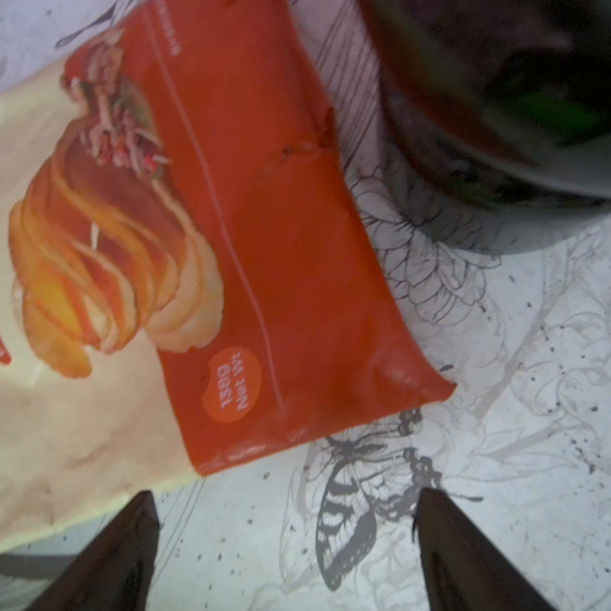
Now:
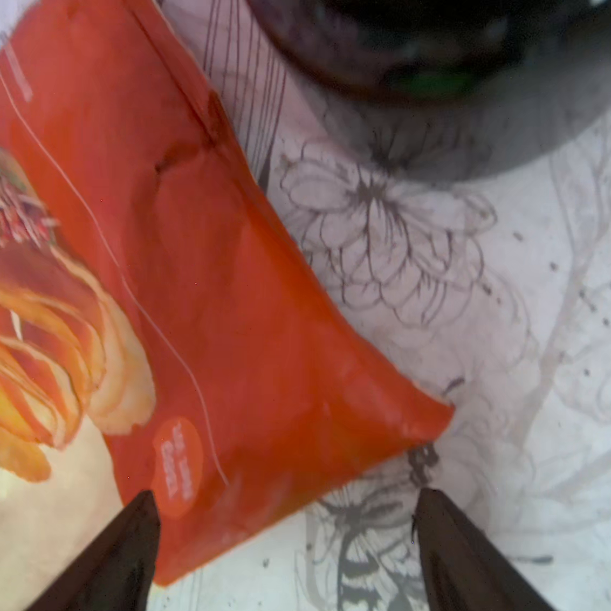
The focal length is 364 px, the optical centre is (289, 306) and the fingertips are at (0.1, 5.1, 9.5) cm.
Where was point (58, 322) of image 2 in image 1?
[137, 244]
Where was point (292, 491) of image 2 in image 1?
[327, 419]
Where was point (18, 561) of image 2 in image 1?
[40, 443]
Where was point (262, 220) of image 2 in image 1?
[354, 214]
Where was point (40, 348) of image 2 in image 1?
[113, 261]
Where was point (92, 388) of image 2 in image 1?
[155, 308]
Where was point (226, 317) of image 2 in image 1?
[305, 279]
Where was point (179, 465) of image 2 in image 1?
[235, 384]
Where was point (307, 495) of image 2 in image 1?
[337, 425]
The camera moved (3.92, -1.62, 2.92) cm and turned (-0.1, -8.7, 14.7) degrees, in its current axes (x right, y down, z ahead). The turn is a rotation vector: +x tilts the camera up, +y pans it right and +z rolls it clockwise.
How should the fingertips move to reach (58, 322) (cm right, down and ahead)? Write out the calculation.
Match in image 1: (137, 244)
Lens distortion: small
With the camera's turn undone = (137, 244) rotated by (0.1, 8.7, -14.7) degrees = (188, 278)
Shift in x = 188 − 58 = 130 px
Pixels from centre = 188 − 289 = -101 px
Depth = (focal length × move right − pixels from centre × move ahead) ÷ shift = (364 × 3.92 − (-101) × 2.92) ÷ 130 = (1426.88 − (-294.92)) ÷ 130 = 1721.8 ÷ 130 = 13.2 cm
Right of the camera = (x − centre x) × depth ÷ focal length = (58 − 289) × 13.2 ÷ 364 = -8.4 cm
Down from the camera = (y − centre y) × depth ÷ focal length = (322 − 306) × 13.2 ÷ 364 = 0.6 cm
From the fingertips = (right, down, depth) − fingertips = (-8.4, 0.6, 13.2) − (0.1, 5.1, 9.5) = (-8.5, -4.5, 3.7) cm
Between the fingers? no
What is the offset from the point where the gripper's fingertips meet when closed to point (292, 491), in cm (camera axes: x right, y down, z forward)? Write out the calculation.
Match in image 1: (327, 419)
Lens distortion: small
With the camera's turn undone = (327, 419) rotated by (0.1, 8.7, -14.7) degrees = (412, 401)
Shift in x = 412 − 292 = 120 px
Pixels from centre = 412 − 289 = 123 px
Depth = (focal length × move right − pixels from centre × move ahead) ÷ shift = (364 × 3.92 − 123 × 2.92) ÷ 120 = (1426.88 − 359.16) ÷ 120 = 1067.72 ÷ 120 = 8.9 cm
Right of the camera ≈ 0.1 cm
Down from the camera ≈ 4.2 cm
From the fingertips = (right, down, depth) − fingertips = (0.1, 4.2, 8.9) − (0.1, 5.1, 9.5) = (0.0, -0.9, -0.6) cm
Between the fingers? maybe
